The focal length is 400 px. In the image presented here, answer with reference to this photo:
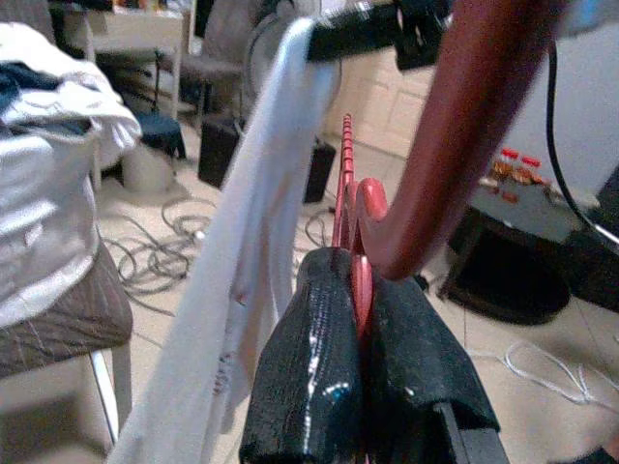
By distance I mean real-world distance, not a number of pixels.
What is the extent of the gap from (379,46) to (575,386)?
1.523m

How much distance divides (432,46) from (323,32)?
67 mm

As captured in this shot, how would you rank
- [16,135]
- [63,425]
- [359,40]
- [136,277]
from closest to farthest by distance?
[359,40]
[16,135]
[63,425]
[136,277]

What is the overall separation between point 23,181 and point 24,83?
118 mm

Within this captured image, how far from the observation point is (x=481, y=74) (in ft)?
0.135

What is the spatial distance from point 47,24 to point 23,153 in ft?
1.478

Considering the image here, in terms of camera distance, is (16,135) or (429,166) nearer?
(429,166)

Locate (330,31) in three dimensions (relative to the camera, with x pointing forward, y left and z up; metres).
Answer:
(0.240, -0.012, 0.124)

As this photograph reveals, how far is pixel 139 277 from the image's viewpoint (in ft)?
3.973

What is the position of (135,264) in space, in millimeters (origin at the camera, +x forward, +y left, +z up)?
(1251, 560, -101)

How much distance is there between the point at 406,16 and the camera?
227 mm

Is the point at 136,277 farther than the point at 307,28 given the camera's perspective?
Yes

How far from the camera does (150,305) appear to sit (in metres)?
1.136

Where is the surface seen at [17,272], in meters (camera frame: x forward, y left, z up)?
(0.532, 0.399, -0.053)

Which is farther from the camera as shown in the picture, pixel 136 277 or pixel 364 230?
pixel 136 277

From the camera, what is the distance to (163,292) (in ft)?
3.910

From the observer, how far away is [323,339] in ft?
0.201

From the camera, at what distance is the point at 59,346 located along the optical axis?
563 mm

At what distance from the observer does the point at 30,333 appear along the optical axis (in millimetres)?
549

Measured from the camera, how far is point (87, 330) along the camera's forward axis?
1.923 ft

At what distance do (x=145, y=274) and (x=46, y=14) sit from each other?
729 millimetres

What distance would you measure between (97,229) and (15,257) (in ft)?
0.747

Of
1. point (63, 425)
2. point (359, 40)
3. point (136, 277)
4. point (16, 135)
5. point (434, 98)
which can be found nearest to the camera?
point (434, 98)
